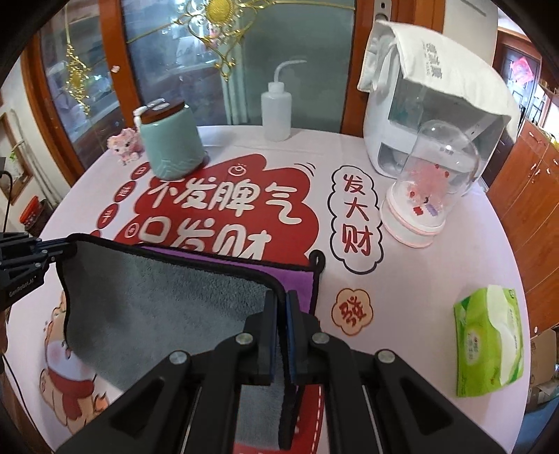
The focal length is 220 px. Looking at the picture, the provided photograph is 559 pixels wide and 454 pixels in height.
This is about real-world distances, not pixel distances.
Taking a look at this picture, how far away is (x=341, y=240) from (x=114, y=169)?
562 mm

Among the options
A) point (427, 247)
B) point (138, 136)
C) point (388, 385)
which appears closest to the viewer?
point (388, 385)

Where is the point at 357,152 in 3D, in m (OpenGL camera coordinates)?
(0.165, 0.189, -0.410)

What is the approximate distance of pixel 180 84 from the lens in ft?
1.395

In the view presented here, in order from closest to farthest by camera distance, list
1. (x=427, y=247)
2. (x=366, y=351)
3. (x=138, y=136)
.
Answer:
(x=366, y=351) < (x=427, y=247) < (x=138, y=136)

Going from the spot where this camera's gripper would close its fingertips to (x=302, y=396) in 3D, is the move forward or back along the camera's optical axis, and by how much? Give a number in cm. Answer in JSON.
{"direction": "forward", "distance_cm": 3.9}

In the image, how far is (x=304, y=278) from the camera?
238mm

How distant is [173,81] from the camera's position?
415mm

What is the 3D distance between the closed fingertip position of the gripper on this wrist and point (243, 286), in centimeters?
2.9

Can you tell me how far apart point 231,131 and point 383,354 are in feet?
1.752

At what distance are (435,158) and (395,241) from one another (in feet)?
0.438

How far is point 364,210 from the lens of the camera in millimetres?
312

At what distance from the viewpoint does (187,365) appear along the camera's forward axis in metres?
0.062

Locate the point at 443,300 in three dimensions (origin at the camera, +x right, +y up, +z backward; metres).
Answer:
(0.224, -0.082, -0.221)

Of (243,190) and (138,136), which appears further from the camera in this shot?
(138,136)

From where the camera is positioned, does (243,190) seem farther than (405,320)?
Yes

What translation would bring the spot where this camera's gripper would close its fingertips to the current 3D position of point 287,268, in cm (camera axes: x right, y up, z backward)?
(0.7, 0.4, -11.6)

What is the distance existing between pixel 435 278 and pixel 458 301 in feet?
0.176

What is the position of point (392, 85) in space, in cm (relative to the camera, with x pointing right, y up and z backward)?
(16.2, 22.3, -21.5)

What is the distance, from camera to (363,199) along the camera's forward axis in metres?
0.325

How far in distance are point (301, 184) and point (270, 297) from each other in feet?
0.856

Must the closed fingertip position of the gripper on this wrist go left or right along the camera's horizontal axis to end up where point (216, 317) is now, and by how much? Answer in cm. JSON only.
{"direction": "left", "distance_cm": 4.7}

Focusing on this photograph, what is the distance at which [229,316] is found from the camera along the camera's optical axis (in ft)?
0.452

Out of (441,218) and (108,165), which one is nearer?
(441,218)

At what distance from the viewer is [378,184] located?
1.146ft

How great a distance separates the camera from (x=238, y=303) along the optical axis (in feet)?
0.453

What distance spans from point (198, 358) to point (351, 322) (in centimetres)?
19.0
